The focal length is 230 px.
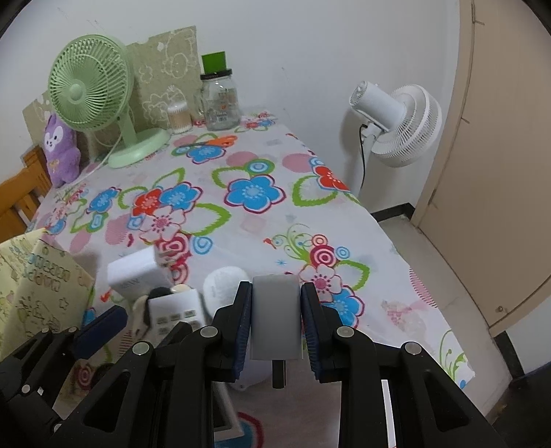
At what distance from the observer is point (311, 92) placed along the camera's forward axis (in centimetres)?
60.3

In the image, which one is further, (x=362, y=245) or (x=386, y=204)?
(x=386, y=204)

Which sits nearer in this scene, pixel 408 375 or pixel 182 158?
pixel 408 375

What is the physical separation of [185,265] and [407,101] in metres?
0.690

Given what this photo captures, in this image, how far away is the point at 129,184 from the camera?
1.136 ft

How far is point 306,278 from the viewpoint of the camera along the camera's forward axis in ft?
0.667

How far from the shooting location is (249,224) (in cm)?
25.5

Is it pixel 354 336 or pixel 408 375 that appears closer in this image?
pixel 408 375

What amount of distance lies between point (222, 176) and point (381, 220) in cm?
115.0

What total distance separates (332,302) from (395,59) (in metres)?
0.850

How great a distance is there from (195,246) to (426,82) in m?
1.024

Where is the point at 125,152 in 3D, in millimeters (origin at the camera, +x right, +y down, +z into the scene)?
(-338, -165, 410)

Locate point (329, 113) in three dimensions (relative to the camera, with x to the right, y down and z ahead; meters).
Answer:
(0.179, -0.367, 0.669)

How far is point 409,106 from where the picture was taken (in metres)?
0.495

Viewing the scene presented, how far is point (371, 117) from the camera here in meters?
0.549

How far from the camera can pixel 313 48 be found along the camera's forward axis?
1.643 feet

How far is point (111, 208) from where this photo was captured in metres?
0.301

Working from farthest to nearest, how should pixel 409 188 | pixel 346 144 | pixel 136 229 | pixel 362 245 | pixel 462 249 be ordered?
1. pixel 409 188
2. pixel 462 249
3. pixel 346 144
4. pixel 136 229
5. pixel 362 245

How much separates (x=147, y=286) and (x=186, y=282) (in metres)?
0.040

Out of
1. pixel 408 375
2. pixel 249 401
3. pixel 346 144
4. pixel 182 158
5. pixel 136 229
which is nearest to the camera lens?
pixel 408 375

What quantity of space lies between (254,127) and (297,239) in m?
0.337

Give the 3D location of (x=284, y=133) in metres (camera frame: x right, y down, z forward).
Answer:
(0.018, -0.186, 0.437)

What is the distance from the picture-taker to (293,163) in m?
0.348
